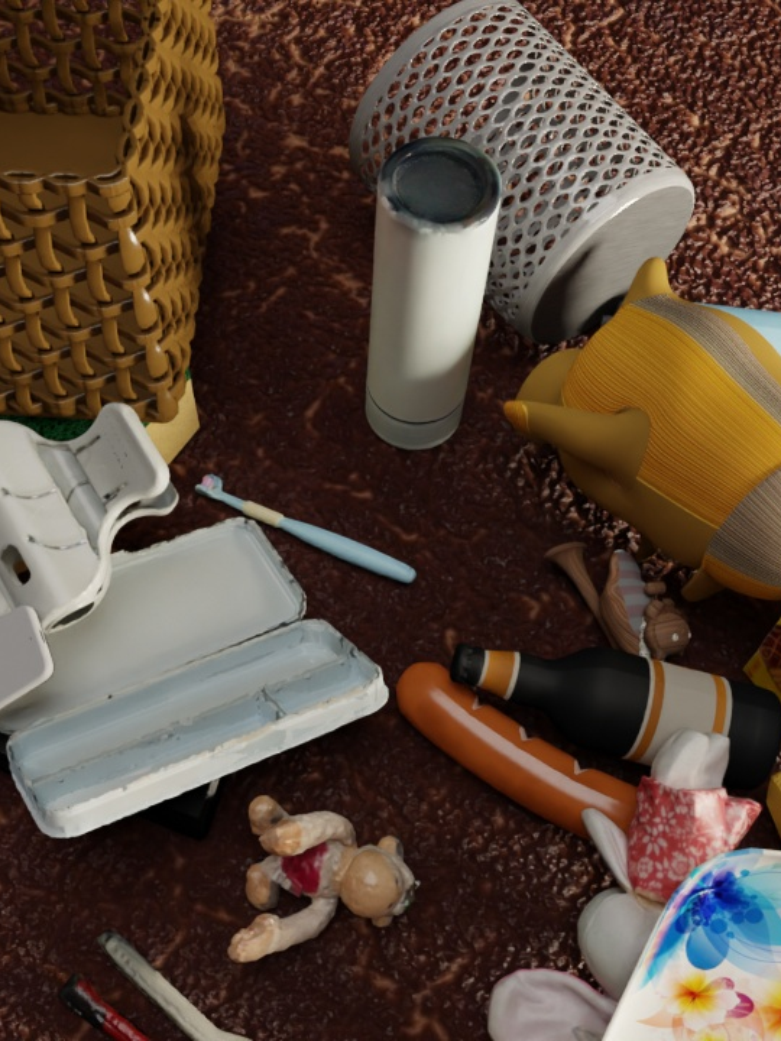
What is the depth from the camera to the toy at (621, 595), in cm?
79.8
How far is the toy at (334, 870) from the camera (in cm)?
72.2
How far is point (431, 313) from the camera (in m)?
0.757
